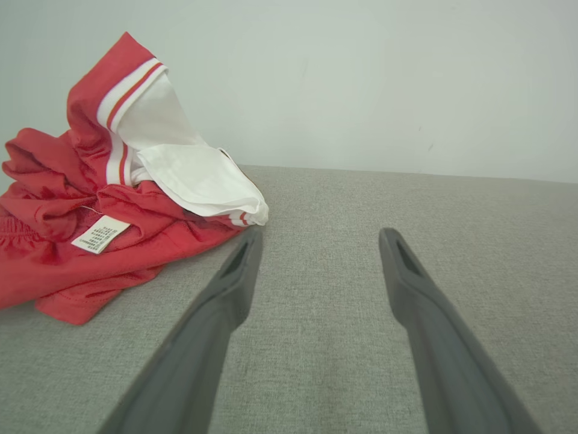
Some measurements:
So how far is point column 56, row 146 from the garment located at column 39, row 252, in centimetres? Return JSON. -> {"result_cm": 9.2}
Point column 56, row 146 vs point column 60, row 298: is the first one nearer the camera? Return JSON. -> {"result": false}
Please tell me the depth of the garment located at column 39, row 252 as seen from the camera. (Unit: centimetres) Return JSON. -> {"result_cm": 22.1}
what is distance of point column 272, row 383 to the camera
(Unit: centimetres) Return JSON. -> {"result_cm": 17.6}
